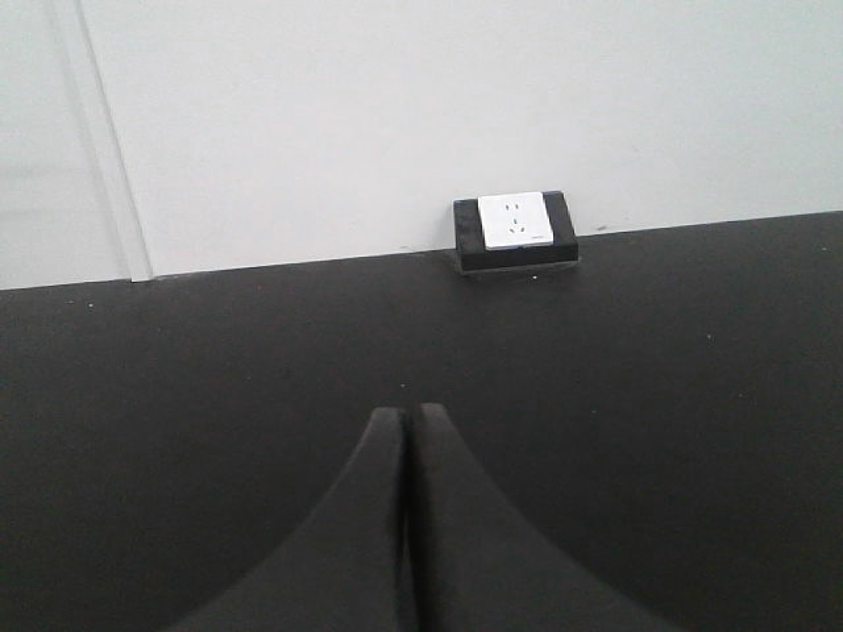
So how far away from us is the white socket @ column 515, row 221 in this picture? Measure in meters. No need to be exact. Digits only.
0.81
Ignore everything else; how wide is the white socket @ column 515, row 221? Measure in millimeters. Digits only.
85
